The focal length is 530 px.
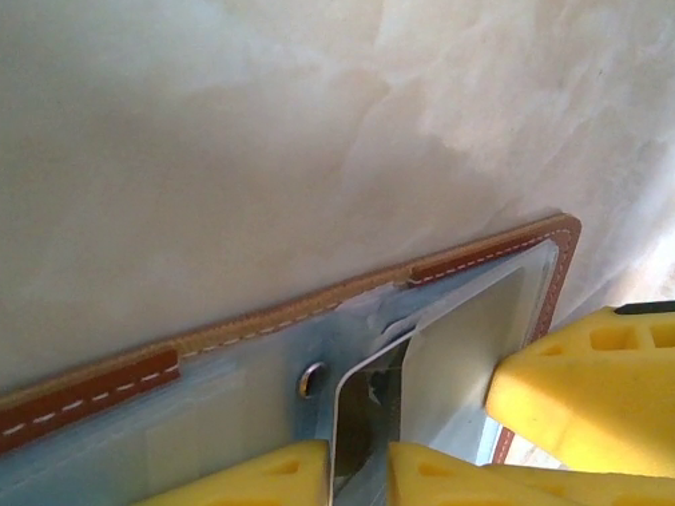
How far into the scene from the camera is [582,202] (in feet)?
0.424

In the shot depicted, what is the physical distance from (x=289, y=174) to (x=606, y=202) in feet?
0.339

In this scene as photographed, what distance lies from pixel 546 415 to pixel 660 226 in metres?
0.096

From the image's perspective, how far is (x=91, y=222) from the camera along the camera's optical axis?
58mm

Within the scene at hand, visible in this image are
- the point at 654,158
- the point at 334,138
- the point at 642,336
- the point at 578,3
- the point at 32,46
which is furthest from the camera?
the point at 654,158

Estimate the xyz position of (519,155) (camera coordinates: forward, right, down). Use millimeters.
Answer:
(103, 36, -19)

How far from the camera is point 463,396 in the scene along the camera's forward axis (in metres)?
0.119

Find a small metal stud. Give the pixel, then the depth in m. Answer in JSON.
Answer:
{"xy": [310, 379], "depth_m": 0.088}

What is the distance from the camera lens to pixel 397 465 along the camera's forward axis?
78mm

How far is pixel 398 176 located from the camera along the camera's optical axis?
0.084 m

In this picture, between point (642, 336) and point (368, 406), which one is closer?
point (368, 406)

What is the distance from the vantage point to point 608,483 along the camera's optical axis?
0.263 feet

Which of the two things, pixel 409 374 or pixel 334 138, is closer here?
pixel 334 138

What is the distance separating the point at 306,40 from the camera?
6.4 cm

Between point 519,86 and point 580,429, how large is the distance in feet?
0.254

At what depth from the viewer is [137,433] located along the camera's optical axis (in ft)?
0.230

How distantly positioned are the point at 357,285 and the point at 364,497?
4.7 cm

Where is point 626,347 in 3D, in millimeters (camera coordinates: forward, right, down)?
(120, 68, 22)
